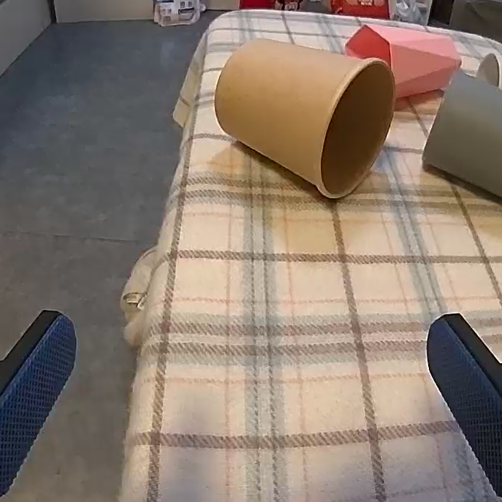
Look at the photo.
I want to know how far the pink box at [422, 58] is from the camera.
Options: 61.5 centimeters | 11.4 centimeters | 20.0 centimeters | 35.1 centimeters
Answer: 35.1 centimeters
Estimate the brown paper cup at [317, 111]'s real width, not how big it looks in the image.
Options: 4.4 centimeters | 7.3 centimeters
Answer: 7.3 centimeters
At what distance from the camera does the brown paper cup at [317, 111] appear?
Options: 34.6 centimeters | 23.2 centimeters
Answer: 23.2 centimeters
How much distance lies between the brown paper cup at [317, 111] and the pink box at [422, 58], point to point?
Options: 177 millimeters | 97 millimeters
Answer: 177 millimeters
